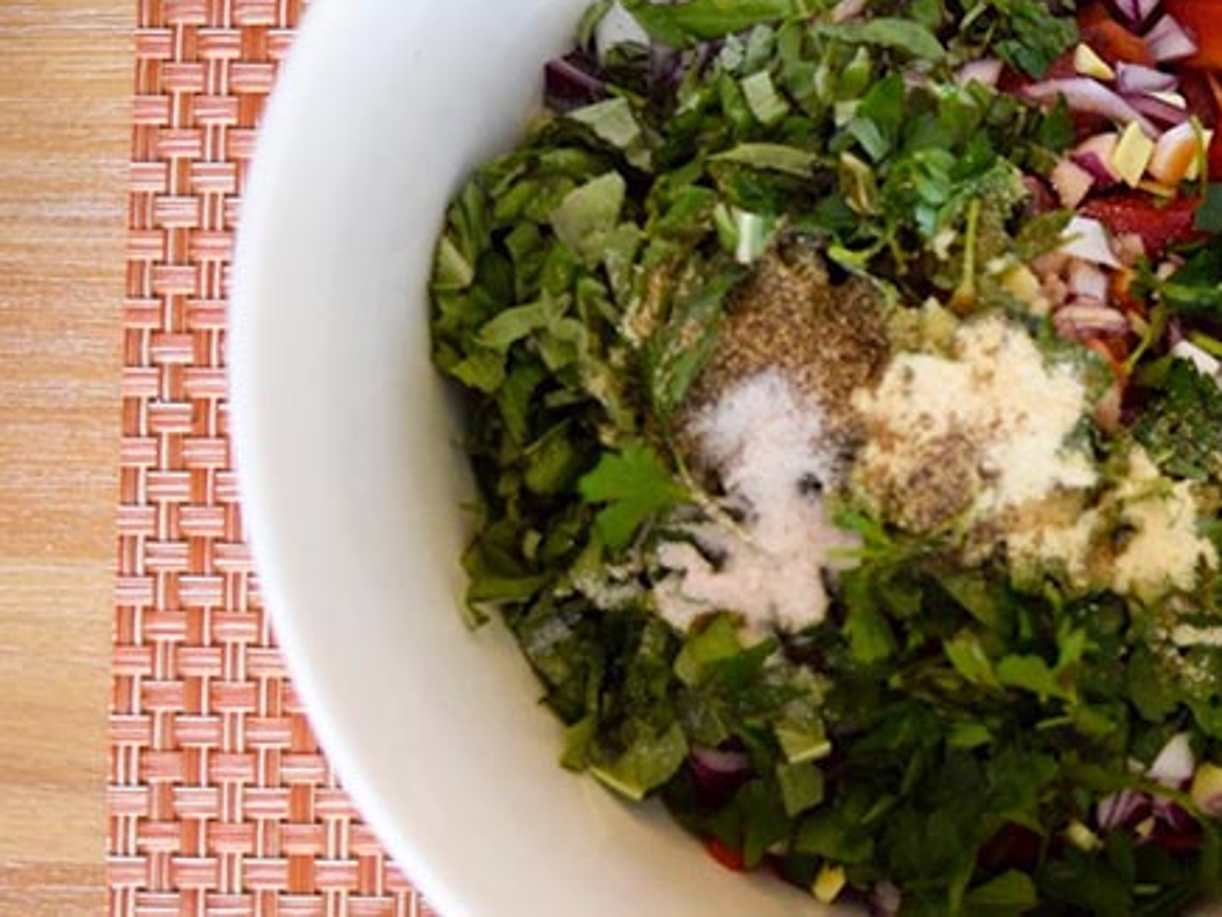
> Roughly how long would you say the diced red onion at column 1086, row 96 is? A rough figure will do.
Approximately 2 centimetres.
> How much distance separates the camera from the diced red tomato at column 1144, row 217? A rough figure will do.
Somewhere near 53 centimetres.
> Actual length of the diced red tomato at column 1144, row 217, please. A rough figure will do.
Around 2 centimetres, longest side.
